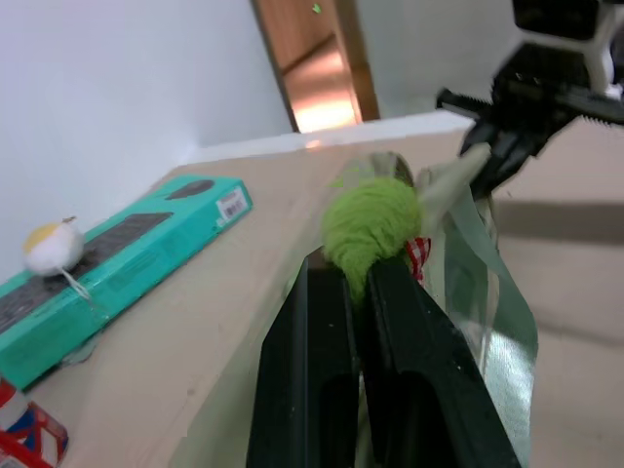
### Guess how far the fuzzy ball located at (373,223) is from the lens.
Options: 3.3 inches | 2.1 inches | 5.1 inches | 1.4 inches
3.3 inches

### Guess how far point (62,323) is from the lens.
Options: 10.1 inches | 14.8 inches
14.8 inches

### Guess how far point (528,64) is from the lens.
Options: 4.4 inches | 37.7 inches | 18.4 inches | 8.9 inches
8.9 inches

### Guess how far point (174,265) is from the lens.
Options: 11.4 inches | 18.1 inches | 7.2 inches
18.1 inches

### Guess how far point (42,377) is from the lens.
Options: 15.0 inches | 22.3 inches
15.0 inches

